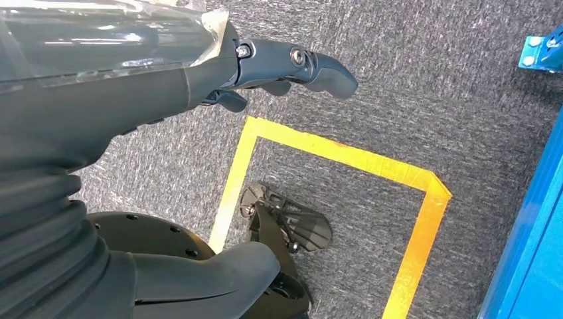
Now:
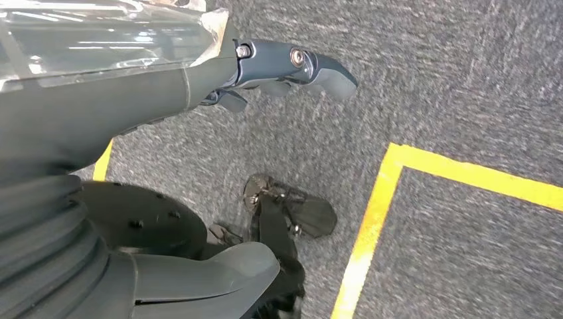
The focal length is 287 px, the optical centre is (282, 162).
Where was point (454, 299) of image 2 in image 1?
out of view
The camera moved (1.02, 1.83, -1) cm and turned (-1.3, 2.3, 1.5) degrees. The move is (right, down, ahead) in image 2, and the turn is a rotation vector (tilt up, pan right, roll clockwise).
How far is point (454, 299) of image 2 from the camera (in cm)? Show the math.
In image 1: out of view, so can't triangulate
Depth ≈ 34.5 cm
